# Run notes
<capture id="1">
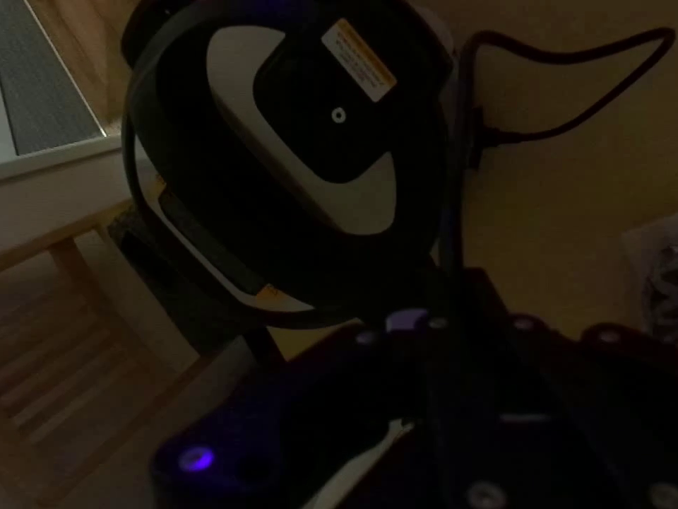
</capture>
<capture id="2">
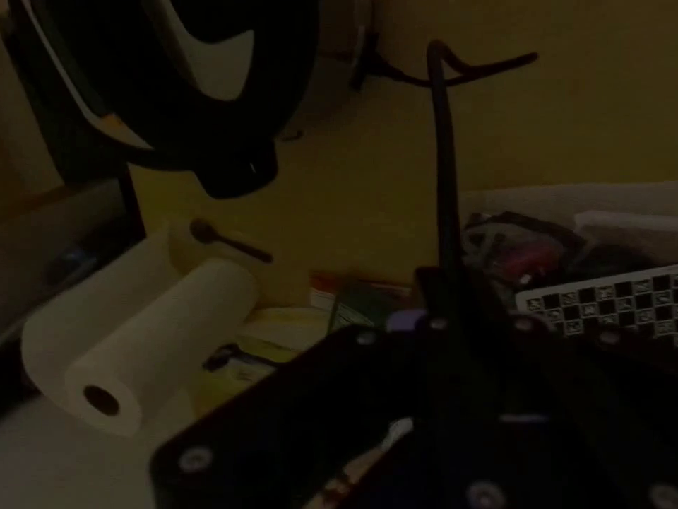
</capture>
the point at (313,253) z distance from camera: 74.5 cm
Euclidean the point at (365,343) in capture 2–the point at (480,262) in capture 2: 53.2 cm
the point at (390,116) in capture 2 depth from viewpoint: 62.7 cm
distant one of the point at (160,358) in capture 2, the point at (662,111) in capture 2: The point at (160,358) in capture 2
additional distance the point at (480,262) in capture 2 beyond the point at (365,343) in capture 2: 50.5 cm
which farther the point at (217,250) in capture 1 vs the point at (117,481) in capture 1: The point at (117,481) in capture 1
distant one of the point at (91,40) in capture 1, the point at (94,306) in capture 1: The point at (91,40) in capture 1
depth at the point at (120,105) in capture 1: 167.5 cm
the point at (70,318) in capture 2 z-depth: 67.5 cm
